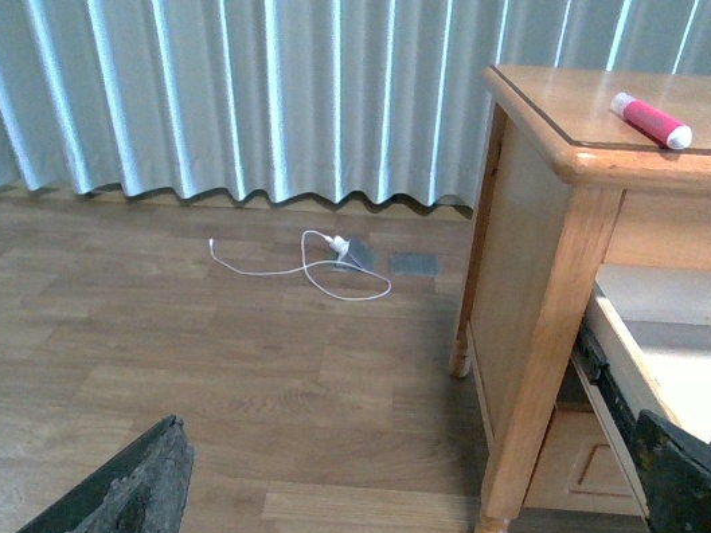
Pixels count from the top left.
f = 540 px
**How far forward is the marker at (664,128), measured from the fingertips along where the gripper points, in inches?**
That'd be 11.9 inches.

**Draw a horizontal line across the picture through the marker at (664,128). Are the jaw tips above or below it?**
The jaw tips appear below the marker at (664,128) in the picture.

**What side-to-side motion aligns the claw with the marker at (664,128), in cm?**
It comes to 20.3 centimeters right.

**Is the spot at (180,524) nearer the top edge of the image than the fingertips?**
No.

